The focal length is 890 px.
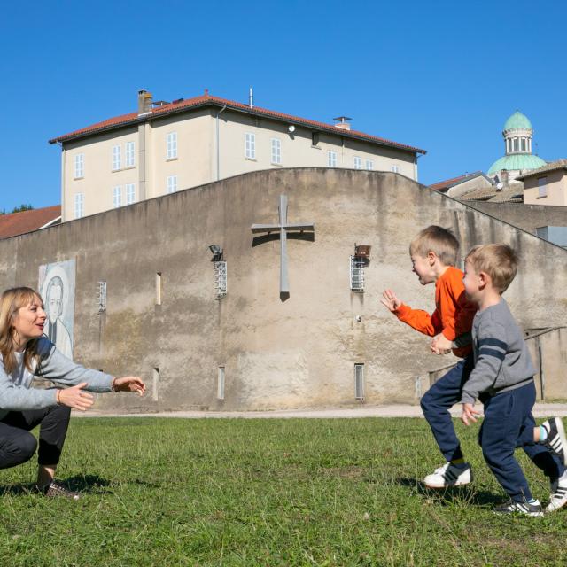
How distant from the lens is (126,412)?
109ft

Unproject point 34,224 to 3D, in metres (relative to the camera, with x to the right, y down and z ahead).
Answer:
(-17.11, -4.06, 61.56)

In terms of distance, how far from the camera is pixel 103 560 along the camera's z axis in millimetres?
4406

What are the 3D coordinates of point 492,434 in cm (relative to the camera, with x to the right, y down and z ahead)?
(129, 94, 554)

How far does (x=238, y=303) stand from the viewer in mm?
29984

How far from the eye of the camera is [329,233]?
1164 inches

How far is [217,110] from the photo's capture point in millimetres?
46562

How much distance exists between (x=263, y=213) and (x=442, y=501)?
24.2m

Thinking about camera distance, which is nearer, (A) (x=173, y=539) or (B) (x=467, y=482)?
(A) (x=173, y=539)

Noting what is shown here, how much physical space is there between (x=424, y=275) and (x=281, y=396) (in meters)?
22.7

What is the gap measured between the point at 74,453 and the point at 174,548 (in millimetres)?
6095

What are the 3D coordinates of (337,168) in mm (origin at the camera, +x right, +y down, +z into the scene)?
(1800, -3854, 30031)

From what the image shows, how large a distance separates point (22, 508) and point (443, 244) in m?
3.42

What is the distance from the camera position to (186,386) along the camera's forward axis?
103ft

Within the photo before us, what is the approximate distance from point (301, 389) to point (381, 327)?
335 centimetres

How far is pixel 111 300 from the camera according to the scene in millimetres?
35594

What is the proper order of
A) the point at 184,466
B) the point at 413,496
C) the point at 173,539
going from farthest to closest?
the point at 184,466
the point at 413,496
the point at 173,539

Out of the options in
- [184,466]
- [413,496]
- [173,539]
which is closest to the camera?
[173,539]

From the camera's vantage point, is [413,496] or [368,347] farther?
[368,347]

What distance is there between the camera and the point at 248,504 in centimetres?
571

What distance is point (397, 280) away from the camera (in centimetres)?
2997

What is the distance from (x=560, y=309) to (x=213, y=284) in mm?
12525

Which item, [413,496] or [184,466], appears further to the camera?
[184,466]
